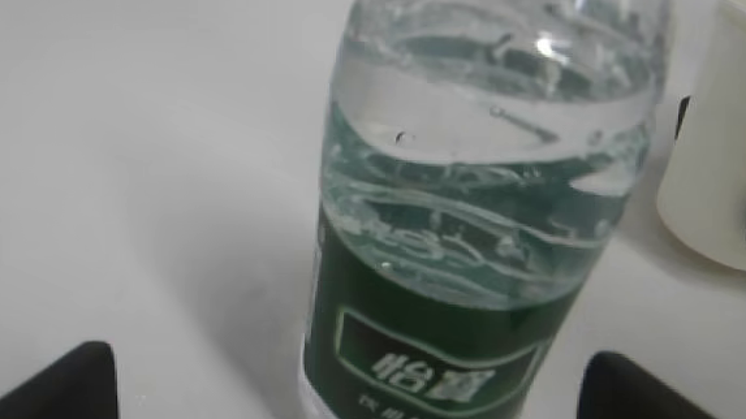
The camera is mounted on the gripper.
Is the green label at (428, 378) to the left or right of the cup in the image?
A. left B. right

A.

To bring the bottle to the cup, is the motion to the right or to the left in the image?
A. left B. right

B.

Down or up in the picture: which way must the green label go to end up at the bottle?
A. up B. down

A.

Is the cup at a smaller or larger distance from the camera than the green label? Select closer or farther.
A. closer B. farther

B.

In this wrist-camera image, is the cup farther from the camera than the bottle or closer to it?
A. farther B. closer

A.

